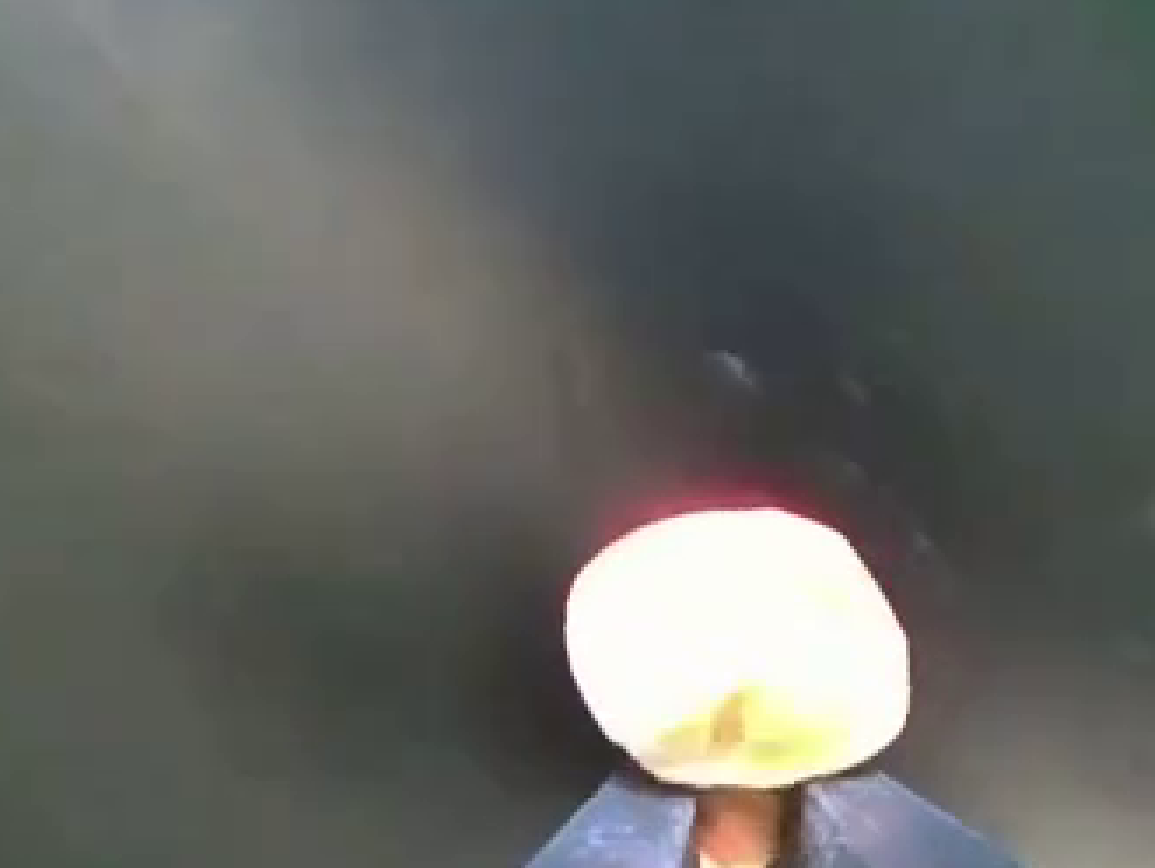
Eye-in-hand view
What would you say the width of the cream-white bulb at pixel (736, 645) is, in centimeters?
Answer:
3.1 cm.
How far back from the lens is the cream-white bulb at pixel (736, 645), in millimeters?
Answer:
102 mm.
